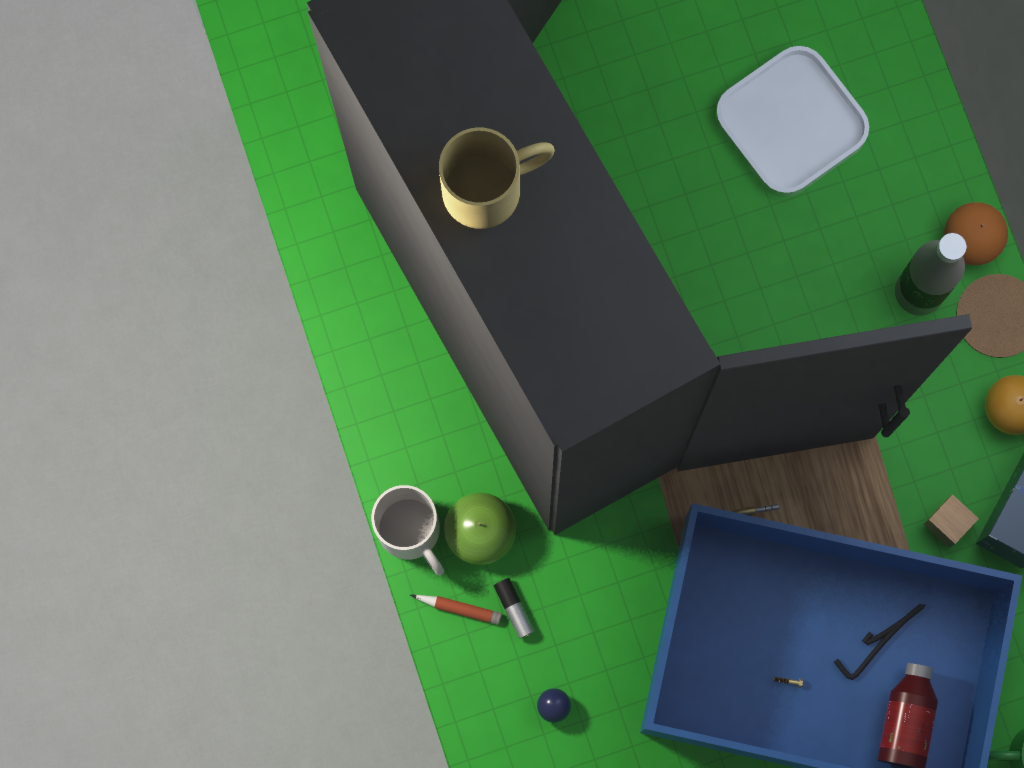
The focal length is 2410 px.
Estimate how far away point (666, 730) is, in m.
2.695
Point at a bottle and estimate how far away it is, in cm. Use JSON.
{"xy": [909, 719], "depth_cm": 275.7}
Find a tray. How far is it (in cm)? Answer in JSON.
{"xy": [792, 121], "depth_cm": 294.2}
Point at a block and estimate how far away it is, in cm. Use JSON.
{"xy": [951, 521], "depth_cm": 281.5}
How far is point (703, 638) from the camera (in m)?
2.830
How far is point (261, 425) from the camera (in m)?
3.676
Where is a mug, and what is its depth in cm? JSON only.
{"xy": [1013, 752], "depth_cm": 274.2}
